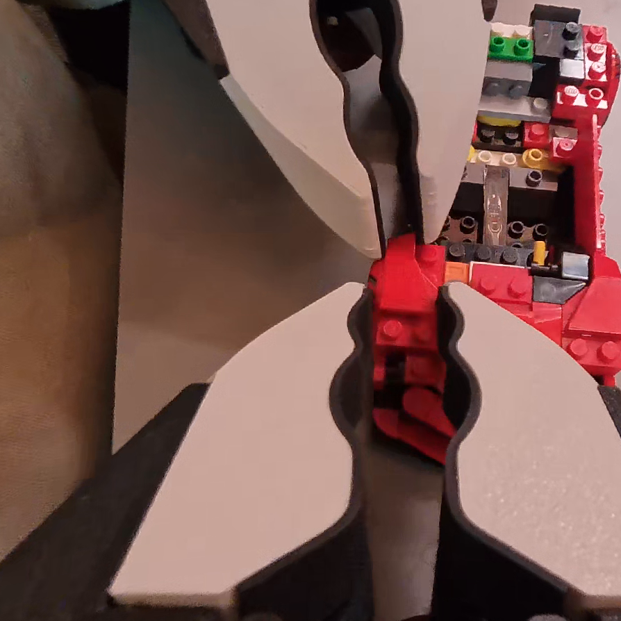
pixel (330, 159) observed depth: 13.5 cm
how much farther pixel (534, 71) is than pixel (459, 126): 3.9 cm
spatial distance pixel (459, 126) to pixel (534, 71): 6.3 cm
